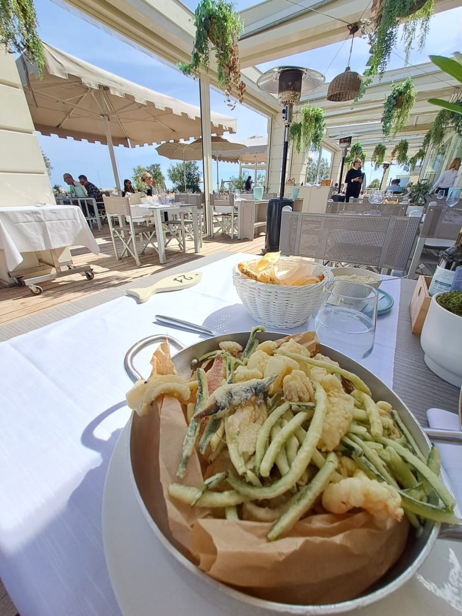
Find the true width of the drinking glass at (x=347, y=318). [millimeters] Tell me briefly. Answer: 94 millimetres, roughly.
The brown parchment paper at (x=246, y=544) and the drinking glass at (x=347, y=318): which is further from the camera? Answer in a sentence. Answer: The drinking glass, it's more distant.
Looking at this photo, what's the depth of the knife at (x=185, y=325)? [millimeters] Tell me briefly. Answer: About 520 millimetres.
